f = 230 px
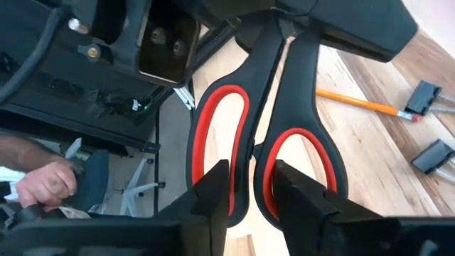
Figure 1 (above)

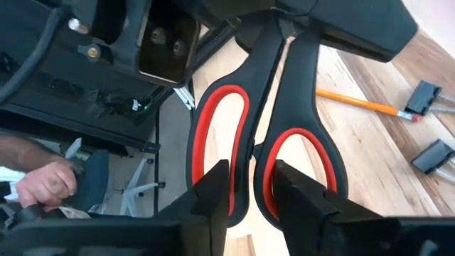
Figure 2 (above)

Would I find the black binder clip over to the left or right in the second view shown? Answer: right
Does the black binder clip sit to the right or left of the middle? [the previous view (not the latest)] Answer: right
